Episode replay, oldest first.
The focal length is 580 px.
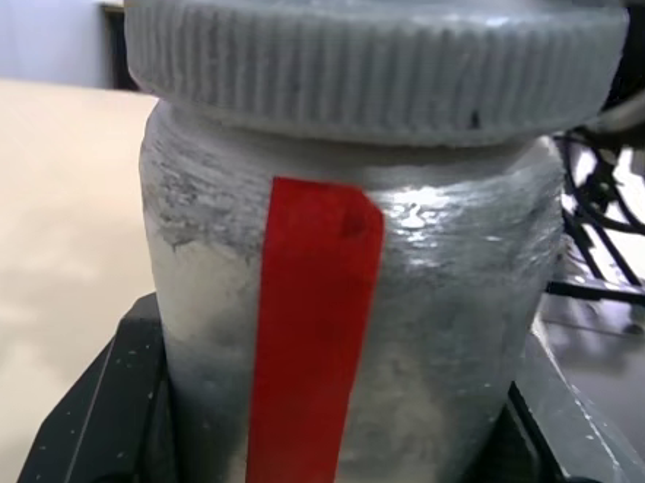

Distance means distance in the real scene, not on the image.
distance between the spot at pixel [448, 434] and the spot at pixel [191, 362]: 0.03 meters
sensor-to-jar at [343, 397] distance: 0.06 meters
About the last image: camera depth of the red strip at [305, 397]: 0.06 meters
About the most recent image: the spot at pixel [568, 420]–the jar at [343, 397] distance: 0.03 meters
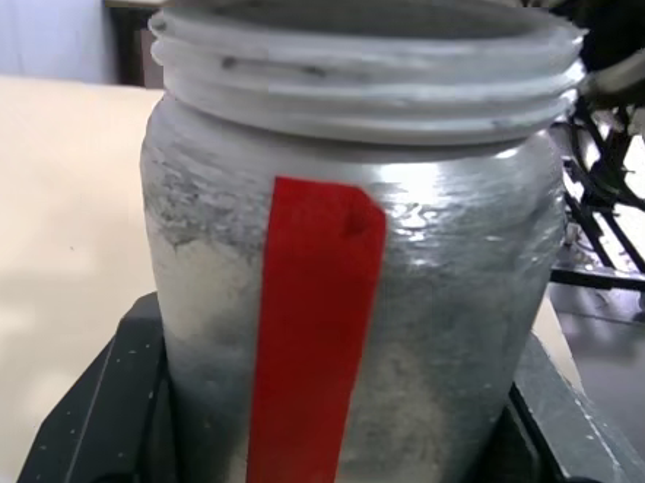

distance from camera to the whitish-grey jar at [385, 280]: 0.05 meters
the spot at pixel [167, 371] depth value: 0.07 meters
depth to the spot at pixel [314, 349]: 0.06 meters
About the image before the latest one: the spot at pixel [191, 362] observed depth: 0.06 meters
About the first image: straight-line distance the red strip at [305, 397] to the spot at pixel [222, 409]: 0.01 meters
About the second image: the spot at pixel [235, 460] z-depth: 0.06 meters
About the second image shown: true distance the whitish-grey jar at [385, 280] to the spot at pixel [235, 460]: 0.03 meters
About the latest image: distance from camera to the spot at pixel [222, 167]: 0.06 meters
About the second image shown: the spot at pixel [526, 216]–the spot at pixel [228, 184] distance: 0.03 meters
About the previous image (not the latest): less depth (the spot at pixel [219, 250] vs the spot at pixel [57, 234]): the spot at pixel [219, 250]
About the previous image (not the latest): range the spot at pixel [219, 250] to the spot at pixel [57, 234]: 0.43 meters
